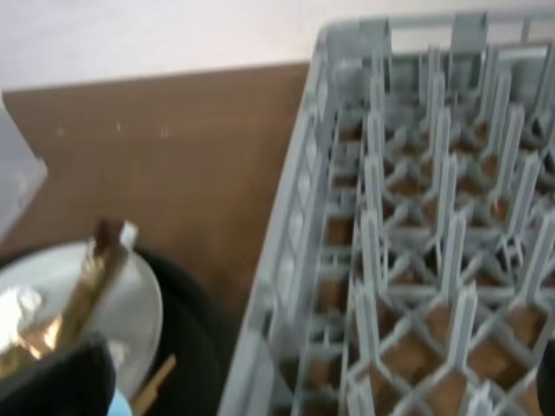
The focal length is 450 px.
In this picture, how far from the camera is the spot at (419, 143)? Answer: 42.8 cm.
what is the distance from camera to the spot at (224, 53) minus the distance to the spot at (219, 334) Answer: 29.3 cm.
For this image, determine the depth of the spot at (408, 280). Answer: 33.4 cm.
Checking: how far is the spot at (49, 282) from the spot at (408, 280)? Answer: 30.4 cm.
Which is the far one, the spot at (49, 282) or the spot at (179, 79)? Answer: The spot at (179, 79).
